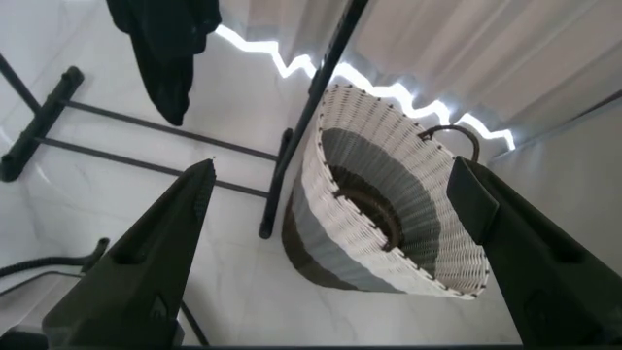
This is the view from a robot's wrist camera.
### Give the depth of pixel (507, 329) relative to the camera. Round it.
42 inches

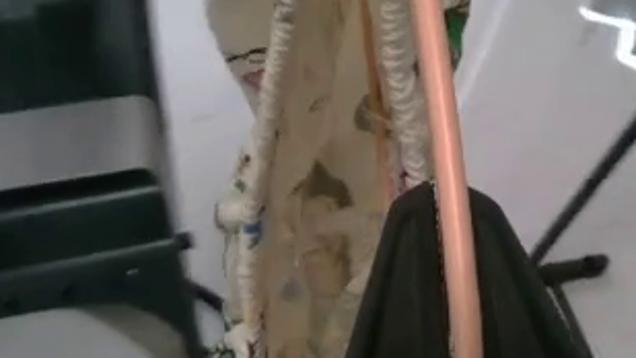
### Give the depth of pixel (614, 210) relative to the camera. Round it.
54 inches

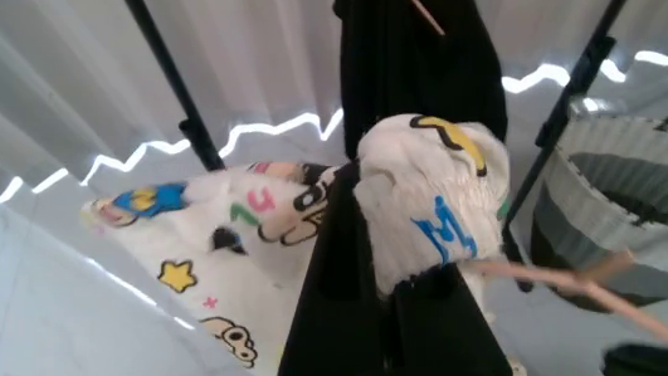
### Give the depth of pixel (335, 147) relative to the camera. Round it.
60 inches

